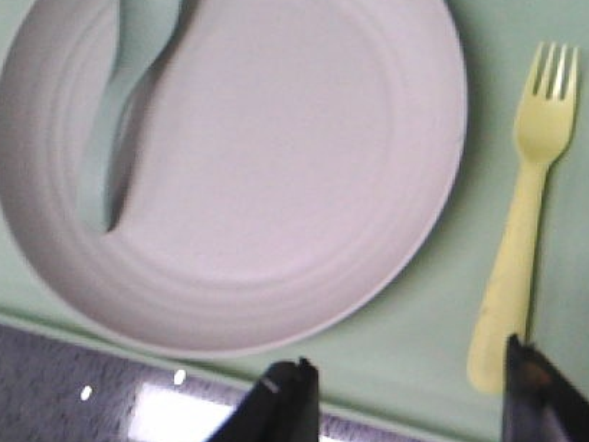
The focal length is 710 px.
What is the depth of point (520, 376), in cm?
10.3
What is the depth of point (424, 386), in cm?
30.9
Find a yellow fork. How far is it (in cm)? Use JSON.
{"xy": [543, 130], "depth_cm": 31.8}
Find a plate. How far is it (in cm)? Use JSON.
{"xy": [303, 110], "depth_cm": 34.2}
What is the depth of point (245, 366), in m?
0.32
